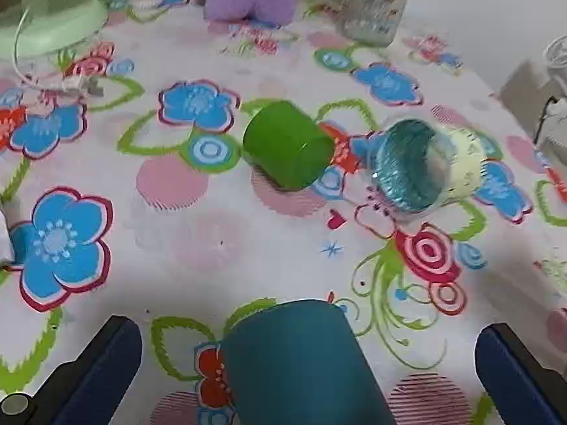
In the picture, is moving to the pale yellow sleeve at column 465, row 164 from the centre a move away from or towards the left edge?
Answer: away from
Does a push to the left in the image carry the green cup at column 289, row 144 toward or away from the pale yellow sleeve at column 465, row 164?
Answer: away from
